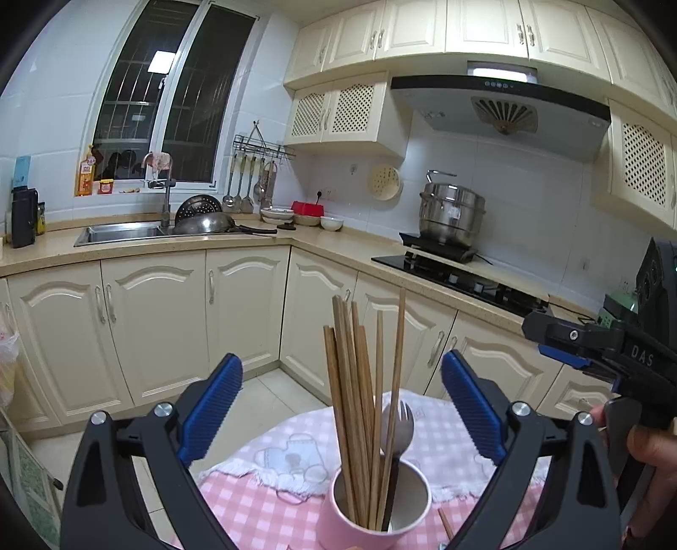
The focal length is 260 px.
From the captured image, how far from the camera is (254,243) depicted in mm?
1068

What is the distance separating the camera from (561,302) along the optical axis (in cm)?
93.4

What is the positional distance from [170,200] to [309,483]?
1.528 metres

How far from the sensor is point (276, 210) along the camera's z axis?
5.236ft

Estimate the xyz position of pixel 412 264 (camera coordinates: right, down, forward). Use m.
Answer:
(0.301, -0.081, 1.074)

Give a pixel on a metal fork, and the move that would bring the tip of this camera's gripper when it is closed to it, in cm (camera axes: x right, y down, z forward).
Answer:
(398, 427), offset (4.7, 8.4, 5.7)

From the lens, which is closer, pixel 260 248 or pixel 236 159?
pixel 260 248

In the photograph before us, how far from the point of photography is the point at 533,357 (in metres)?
0.610

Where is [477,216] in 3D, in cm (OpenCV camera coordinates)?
(56.2, -27.4, 94.6)

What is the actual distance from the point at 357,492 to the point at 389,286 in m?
0.793

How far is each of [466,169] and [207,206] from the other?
134.7cm

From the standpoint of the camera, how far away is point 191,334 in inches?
37.66

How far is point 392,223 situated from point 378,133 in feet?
1.803

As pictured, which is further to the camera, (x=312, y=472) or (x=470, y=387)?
(x=312, y=472)

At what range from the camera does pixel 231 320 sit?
1.100m

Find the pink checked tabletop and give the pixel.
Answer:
(254, 514)

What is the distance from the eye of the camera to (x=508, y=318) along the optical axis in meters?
0.660

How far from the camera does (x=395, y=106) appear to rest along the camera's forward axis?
1.149 m
